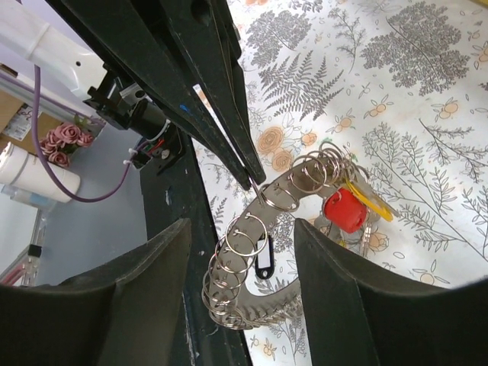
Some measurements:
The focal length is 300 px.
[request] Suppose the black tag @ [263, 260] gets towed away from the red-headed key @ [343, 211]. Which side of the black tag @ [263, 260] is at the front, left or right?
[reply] left
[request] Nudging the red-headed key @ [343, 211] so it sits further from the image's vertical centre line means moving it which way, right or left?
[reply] right
